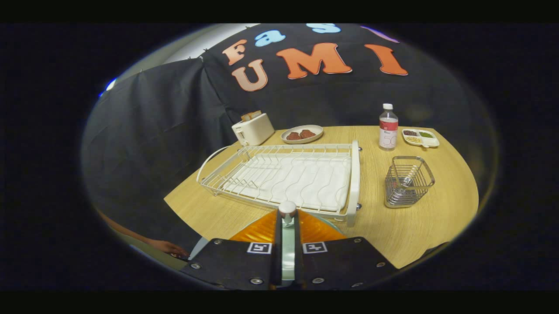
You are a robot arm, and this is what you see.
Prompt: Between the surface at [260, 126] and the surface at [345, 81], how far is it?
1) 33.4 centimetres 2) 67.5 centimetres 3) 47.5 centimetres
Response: 3) 47.5 centimetres

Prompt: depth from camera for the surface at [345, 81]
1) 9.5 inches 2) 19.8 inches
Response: 2) 19.8 inches

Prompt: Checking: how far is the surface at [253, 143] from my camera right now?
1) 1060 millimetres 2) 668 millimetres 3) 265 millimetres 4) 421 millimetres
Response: 2) 668 millimetres

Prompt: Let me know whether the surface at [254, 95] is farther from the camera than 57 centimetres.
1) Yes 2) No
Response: 1) Yes

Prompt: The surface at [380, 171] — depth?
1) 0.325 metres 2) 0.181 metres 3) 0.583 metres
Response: 1) 0.325 metres

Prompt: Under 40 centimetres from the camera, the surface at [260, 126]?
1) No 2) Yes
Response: 1) No

